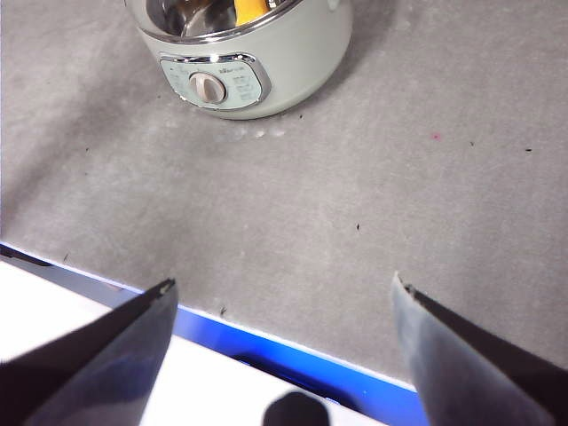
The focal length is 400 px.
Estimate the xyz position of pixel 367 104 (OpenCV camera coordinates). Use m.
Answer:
(0.090, -0.126, 0.469)

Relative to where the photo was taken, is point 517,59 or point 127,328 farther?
point 517,59

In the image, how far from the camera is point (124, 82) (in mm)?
588

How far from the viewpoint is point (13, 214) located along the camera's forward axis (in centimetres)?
52.7

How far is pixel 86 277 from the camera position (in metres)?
0.462

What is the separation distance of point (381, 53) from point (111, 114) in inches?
14.76

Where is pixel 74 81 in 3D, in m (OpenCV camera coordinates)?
(-0.333, -0.200, 0.617)

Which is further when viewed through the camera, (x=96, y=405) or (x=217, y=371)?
(x=217, y=371)

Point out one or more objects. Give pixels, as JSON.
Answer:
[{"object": "corn", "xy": [250, 8]}]

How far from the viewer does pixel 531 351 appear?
1.063ft

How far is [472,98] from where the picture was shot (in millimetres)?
437

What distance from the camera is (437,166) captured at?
413 mm

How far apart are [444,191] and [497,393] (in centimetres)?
34.4

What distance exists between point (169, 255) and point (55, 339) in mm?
370

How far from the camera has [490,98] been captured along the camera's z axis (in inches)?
17.01

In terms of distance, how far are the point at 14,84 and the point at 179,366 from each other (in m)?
0.558

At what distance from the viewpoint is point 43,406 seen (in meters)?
0.066

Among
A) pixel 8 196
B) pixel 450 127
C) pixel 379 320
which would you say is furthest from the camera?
pixel 8 196
